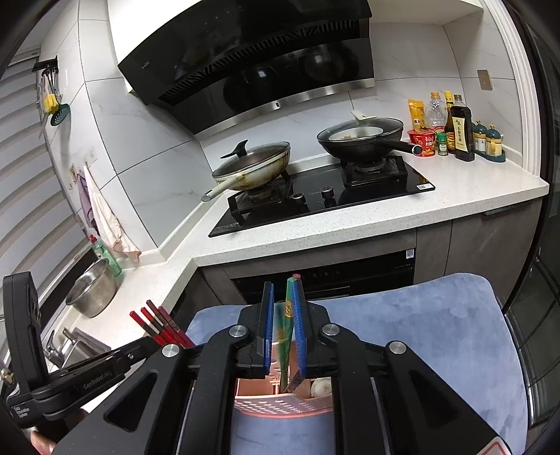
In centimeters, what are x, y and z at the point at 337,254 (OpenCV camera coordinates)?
(15.4, 5.3, 58.3)

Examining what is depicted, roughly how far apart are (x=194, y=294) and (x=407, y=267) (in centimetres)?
67.8

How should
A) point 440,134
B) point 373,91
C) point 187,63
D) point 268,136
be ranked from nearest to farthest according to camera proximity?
point 187,63 < point 440,134 < point 373,91 < point 268,136

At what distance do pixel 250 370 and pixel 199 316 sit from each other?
509 millimetres

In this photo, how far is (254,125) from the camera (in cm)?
95.6

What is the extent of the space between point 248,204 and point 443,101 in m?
1.019

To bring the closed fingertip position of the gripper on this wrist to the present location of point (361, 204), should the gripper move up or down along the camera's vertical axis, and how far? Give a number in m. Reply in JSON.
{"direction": "up", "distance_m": 0.126}

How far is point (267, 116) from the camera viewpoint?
924 mm

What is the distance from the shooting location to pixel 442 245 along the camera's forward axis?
512mm

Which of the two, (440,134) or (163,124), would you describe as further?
(163,124)

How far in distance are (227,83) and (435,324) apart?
1.012 metres

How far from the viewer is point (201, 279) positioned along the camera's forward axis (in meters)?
0.702

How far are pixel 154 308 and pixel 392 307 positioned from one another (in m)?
0.388

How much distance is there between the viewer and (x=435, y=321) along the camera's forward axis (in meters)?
0.286

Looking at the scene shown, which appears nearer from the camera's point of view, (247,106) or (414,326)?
(414,326)

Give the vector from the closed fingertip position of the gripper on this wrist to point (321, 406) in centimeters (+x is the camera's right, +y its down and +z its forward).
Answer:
(5.2, 19.1, 9.0)

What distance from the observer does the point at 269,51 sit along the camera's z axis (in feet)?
1.919

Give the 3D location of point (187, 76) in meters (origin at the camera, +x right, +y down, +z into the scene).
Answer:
(-0.347, -0.590, 0.586)

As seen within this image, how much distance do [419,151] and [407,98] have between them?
66.4cm

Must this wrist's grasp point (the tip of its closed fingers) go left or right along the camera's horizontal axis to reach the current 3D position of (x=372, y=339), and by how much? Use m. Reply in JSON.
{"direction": "right", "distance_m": 0.154}

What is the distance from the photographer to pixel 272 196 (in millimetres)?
820

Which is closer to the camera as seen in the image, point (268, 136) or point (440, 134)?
point (440, 134)

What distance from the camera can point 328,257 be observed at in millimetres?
592

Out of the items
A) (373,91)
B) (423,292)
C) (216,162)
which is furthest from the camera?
(216,162)

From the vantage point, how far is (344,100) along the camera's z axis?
0.823 metres

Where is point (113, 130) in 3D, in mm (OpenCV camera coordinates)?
(-583, -366, 517)

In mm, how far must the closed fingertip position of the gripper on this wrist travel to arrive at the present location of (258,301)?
669
